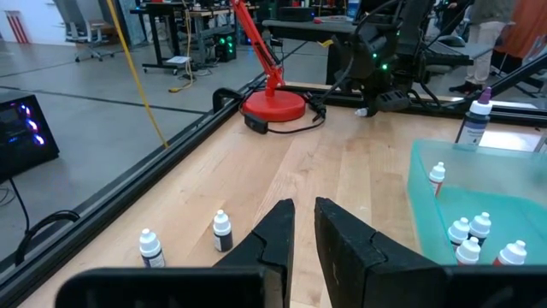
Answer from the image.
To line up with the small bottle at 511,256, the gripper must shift right.
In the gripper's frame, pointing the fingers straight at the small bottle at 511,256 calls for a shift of 20.2 cm to the right and 11.3 cm down.
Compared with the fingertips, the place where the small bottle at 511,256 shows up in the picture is lower.
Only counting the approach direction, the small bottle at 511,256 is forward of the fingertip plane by 10.6 cm.
